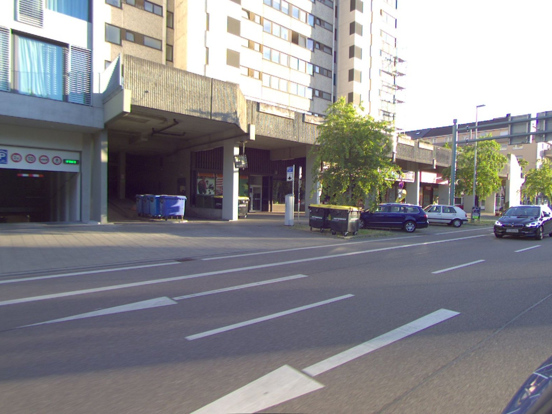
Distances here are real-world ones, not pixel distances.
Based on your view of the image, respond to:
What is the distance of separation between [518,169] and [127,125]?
5315cm

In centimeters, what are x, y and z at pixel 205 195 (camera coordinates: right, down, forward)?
(-489, -75, 2365)

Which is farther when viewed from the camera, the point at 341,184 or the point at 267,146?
the point at 267,146

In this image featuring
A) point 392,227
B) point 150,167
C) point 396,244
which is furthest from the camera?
point 150,167

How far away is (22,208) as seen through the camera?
96.3 ft

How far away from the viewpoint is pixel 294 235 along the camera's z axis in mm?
14881

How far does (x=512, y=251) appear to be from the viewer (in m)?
11.1

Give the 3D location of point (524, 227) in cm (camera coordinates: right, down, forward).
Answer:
(1121, 90, 1566)

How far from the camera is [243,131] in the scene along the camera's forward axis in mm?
18942

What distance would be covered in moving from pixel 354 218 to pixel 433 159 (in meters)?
21.2

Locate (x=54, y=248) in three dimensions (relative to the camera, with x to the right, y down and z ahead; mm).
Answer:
(-6510, 1166, 9959)

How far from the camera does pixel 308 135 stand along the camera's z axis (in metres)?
21.9

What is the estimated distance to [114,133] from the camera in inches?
885

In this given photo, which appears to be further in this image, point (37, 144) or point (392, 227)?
point (392, 227)

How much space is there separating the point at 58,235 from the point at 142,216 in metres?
8.08

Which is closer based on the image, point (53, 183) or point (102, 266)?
point (102, 266)

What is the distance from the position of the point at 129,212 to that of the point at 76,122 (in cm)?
823

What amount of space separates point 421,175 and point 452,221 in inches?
464

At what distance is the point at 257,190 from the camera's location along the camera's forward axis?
30386 millimetres

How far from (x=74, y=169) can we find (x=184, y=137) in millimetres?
8551

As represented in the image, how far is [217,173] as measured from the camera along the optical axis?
25.8 m

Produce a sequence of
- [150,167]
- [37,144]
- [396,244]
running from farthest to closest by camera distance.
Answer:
[150,167] > [37,144] > [396,244]

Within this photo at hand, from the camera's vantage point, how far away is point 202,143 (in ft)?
74.6
